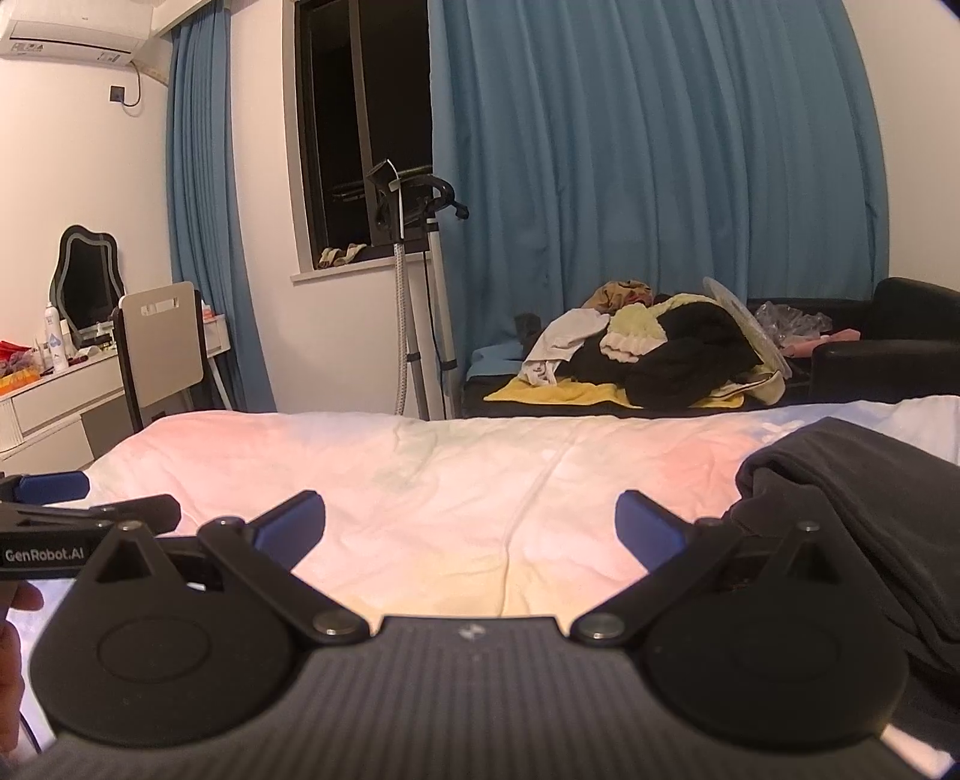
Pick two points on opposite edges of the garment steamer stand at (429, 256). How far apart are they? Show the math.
Real size: about 68.6 cm
Endpoints: (413, 175), (460, 405)
Size in the image = sqrt((460 - 413)^2 + (405 - 175)^2) = 235 px
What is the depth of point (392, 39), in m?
1.405
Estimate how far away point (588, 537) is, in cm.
35.8
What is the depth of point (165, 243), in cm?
171.9
